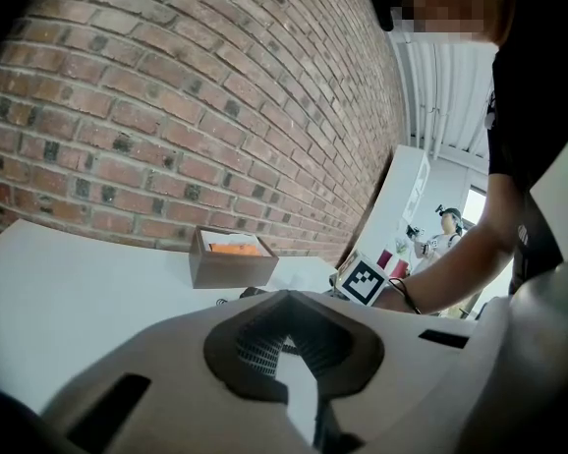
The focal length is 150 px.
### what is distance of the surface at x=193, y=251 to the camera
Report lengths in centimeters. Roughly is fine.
33 cm.

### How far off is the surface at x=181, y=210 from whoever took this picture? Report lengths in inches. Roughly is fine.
14 in.

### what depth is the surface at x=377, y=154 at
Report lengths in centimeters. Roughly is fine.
100 cm.

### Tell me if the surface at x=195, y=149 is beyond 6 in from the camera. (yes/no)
Yes.

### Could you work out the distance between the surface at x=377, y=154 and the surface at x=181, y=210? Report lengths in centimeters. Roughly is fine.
133 cm.

